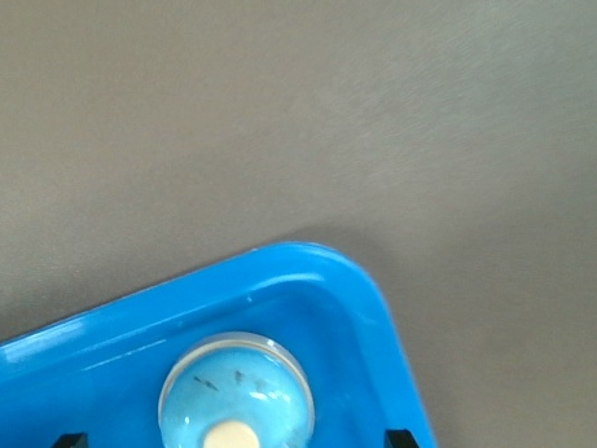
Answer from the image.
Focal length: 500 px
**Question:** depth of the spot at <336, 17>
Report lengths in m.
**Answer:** Its depth is about 0.215 metres.

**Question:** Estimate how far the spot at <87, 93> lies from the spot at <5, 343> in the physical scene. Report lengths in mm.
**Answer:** It's about 106 millimetres.

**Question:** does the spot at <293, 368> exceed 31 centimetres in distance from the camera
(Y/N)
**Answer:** N

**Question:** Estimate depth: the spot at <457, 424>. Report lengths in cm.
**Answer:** Maybe 22.1 centimetres.

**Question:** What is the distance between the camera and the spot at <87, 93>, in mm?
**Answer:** 209 millimetres from the camera.

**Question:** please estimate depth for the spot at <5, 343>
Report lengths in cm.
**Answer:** Estimated at 17.6 centimetres.

